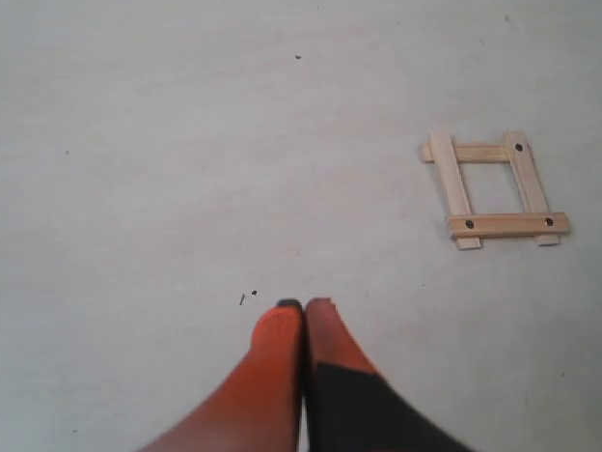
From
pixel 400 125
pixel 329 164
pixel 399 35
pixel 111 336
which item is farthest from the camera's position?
pixel 399 35

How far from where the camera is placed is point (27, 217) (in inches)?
13.45

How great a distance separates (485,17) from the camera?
20.77 inches

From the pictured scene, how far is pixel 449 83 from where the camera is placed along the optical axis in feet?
1.557

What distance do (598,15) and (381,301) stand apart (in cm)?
47.4

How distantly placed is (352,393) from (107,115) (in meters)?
0.372

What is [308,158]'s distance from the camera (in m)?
0.407

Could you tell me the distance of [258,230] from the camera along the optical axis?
37.1 cm

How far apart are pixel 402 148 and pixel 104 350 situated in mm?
291

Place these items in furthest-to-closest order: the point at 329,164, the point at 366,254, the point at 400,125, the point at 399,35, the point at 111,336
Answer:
the point at 399,35 > the point at 400,125 > the point at 329,164 > the point at 366,254 > the point at 111,336

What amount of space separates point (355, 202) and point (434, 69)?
18.5 centimetres

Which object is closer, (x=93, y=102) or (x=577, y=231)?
(x=93, y=102)

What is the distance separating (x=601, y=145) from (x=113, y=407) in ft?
1.609

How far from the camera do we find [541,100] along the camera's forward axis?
48.8 centimetres

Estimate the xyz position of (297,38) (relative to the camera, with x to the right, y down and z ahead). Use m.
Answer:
(-0.003, -0.185, 0.462)

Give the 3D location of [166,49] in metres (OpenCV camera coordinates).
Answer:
(-0.122, -0.160, 0.427)

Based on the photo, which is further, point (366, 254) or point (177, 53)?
point (177, 53)

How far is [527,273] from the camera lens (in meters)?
0.399

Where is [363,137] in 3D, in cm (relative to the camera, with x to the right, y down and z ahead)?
(5.6, -8.0, 42.7)

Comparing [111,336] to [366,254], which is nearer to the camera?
[111,336]

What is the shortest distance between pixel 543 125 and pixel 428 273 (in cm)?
21.7

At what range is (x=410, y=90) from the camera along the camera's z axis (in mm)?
462

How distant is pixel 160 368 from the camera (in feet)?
1.040
